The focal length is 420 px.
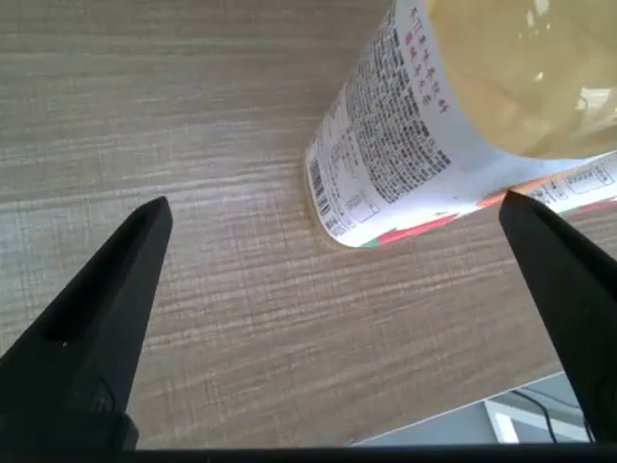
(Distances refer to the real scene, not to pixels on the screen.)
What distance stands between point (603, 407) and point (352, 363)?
136 millimetres

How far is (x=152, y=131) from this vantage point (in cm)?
20.3

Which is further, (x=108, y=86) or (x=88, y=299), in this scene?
(x=108, y=86)

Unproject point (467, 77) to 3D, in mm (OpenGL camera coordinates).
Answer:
(37, 36, -97)

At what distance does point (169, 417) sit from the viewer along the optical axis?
18.1cm

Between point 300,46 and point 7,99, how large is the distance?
0.149m

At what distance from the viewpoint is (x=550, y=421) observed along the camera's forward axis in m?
0.892

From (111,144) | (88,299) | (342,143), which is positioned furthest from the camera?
(111,144)

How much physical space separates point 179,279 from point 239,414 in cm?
6.7

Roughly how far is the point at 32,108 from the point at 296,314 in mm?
156

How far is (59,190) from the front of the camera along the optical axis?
185mm

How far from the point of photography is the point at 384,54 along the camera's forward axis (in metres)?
0.122

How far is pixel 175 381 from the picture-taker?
7.25 inches

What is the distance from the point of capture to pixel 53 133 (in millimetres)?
189

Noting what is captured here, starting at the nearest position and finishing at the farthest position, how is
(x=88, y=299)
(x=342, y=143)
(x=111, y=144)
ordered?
1. (x=88, y=299)
2. (x=342, y=143)
3. (x=111, y=144)

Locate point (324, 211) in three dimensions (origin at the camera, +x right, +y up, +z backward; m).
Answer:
(0.007, 0.009, -0.192)

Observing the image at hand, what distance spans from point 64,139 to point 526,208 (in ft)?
0.629

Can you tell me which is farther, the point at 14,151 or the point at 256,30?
the point at 256,30

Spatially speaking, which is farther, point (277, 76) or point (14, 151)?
point (277, 76)

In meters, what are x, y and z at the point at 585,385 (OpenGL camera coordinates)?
(0.056, -0.031, -0.085)

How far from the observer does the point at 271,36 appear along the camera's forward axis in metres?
0.234

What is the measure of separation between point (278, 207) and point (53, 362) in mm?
151

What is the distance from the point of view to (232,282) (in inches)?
7.85
